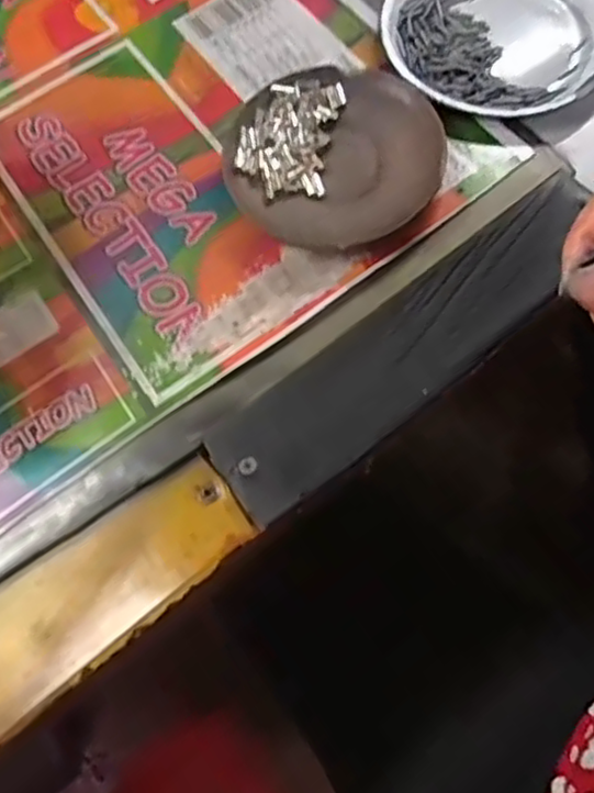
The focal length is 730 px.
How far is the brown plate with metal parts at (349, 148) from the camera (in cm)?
39.3
